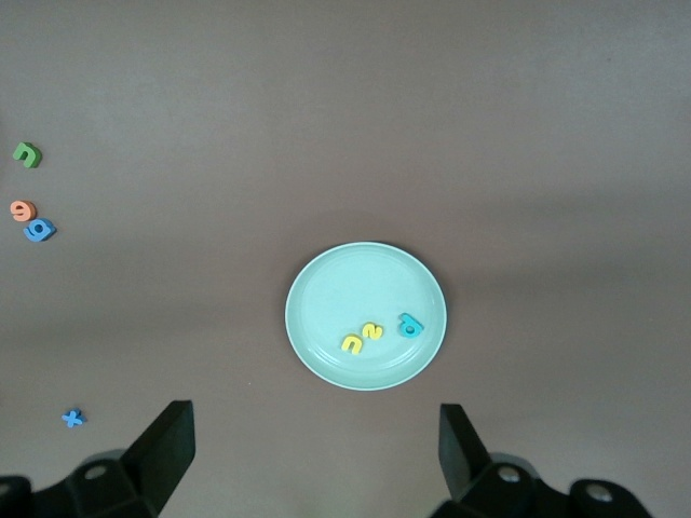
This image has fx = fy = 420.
1. Tell me how wide the blue plate at (356, 285) is. (Unit: millimetres)
about 198 mm
